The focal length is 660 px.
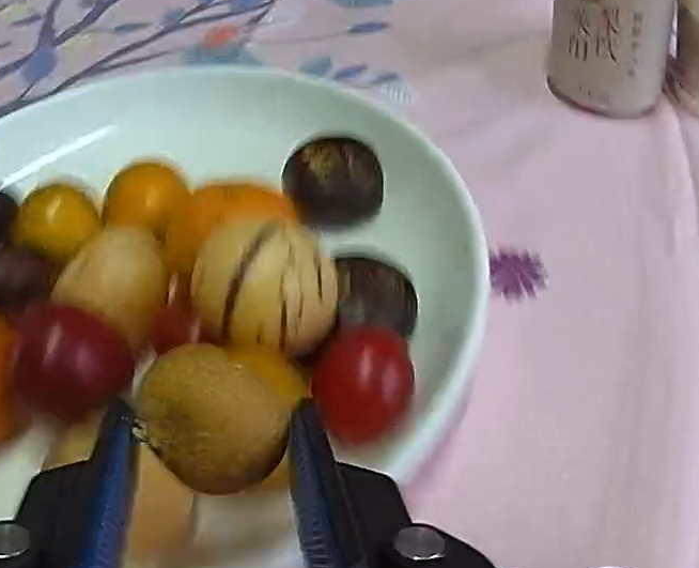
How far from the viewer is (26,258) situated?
0.202 meters

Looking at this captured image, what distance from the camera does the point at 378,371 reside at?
0.175 meters

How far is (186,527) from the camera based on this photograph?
155 millimetres

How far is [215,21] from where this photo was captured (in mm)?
408

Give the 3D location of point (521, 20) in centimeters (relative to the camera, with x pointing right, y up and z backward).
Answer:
(11.6, 16.4, -38.9)

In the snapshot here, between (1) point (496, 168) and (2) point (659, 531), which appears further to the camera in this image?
(1) point (496, 168)

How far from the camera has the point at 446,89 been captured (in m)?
0.338

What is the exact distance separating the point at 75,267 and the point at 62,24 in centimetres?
32.7

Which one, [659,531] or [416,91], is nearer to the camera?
[659,531]

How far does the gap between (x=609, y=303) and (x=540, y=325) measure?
0.031m

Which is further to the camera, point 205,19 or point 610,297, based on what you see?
point 205,19

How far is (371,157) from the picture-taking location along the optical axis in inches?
9.89

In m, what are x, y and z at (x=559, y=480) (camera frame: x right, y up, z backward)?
(0.065, -0.059, -0.187)

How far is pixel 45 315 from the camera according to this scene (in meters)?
0.166

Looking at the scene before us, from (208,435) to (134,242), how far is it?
0.291ft

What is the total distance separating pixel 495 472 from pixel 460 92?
21.3cm

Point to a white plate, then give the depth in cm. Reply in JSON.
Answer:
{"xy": [425, 186], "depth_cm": 23.9}

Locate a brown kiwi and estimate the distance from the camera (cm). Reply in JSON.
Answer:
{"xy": [211, 414], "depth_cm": 13.9}

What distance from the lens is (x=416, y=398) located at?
178 mm

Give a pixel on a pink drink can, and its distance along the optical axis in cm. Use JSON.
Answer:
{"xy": [609, 18], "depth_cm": 28.1}
